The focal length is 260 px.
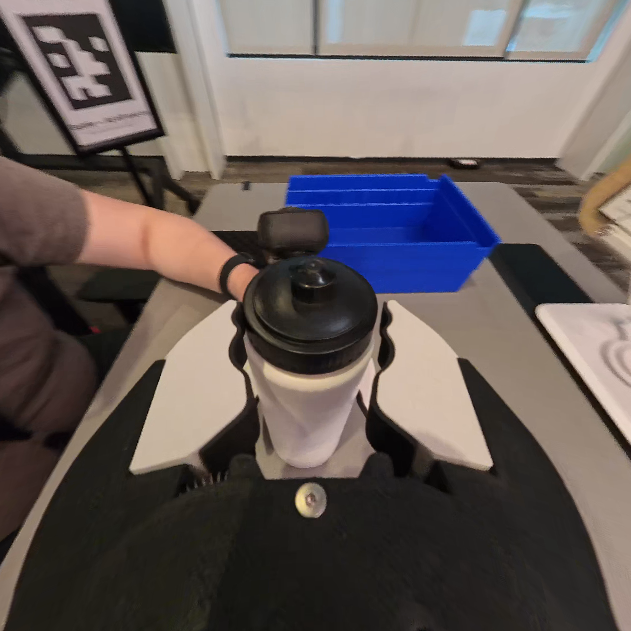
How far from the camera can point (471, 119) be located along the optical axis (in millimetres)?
2443

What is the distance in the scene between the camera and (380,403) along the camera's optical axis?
7.5 centimetres

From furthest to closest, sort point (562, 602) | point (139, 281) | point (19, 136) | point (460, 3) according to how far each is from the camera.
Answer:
point (19, 136) → point (460, 3) → point (139, 281) → point (562, 602)

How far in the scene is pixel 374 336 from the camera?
1.210 feet

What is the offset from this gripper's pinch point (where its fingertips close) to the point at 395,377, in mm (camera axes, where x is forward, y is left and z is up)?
(-63, -26, -26)

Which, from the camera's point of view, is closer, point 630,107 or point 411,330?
point 411,330

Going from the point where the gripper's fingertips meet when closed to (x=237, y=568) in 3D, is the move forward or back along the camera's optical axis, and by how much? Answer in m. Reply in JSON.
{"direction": "back", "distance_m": 0.103}

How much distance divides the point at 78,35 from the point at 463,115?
2.89 m

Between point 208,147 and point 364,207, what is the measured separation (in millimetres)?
2300

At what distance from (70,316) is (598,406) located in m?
0.98

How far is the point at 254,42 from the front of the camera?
81.45 inches

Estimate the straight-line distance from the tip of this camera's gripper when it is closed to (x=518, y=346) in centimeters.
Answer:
35.4

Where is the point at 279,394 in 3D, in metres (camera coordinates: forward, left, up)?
(0.136, 0.019, -0.040)

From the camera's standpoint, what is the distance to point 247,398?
0.08 metres

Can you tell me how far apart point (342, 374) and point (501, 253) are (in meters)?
0.51

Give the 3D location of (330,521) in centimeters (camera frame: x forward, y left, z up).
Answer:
(4.7, -0.3, -3.7)

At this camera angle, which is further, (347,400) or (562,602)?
(347,400)

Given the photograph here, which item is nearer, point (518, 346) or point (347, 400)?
point (347, 400)

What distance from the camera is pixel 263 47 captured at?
6.854 ft

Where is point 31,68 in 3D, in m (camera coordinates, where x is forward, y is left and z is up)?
(0.553, 0.594, 0.515)

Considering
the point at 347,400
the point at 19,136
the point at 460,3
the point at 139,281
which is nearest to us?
the point at 347,400

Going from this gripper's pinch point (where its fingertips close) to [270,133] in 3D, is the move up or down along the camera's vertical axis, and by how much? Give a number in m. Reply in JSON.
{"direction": "up", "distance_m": 1.701}

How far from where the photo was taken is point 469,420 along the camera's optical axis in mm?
70

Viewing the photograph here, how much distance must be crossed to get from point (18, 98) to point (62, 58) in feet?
8.62

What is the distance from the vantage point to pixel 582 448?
0.28 m

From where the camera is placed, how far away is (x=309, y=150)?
259.7 cm

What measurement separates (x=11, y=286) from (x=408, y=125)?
301.9 cm
